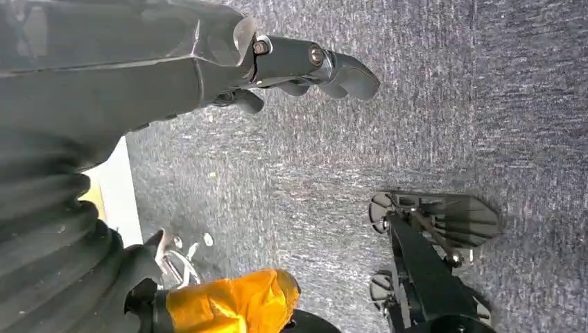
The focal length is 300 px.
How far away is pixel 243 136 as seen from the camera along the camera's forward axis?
0.845 metres

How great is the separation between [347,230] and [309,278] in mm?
203

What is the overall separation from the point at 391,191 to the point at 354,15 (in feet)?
1.203

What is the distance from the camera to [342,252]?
2.400ft

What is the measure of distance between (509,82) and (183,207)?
1.027 m

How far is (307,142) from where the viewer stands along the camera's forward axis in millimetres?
725

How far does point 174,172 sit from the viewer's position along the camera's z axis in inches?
42.60

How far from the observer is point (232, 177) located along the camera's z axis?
2.975 ft

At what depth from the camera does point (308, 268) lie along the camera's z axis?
80.5 cm

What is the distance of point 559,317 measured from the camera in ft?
1.644

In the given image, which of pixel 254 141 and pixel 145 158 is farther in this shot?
pixel 145 158

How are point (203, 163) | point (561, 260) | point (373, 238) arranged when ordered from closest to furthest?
point (561, 260) < point (373, 238) < point (203, 163)

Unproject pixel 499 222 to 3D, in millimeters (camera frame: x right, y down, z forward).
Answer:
(355, 96, 521)

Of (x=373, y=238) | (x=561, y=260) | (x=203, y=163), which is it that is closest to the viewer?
(x=561, y=260)

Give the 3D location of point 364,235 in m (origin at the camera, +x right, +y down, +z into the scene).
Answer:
(0.151, 0.156, 0.687)

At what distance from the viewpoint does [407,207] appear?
0.586 metres

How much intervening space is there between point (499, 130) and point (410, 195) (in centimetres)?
18.8

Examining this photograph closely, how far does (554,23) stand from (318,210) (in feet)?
1.816

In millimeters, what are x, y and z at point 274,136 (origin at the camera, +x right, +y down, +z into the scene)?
(-65, -83, 779)

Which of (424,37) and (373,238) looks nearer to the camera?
(424,37)

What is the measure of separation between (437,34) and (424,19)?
0.038 metres

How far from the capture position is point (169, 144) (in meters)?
1.067

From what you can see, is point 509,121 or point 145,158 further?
point 145,158
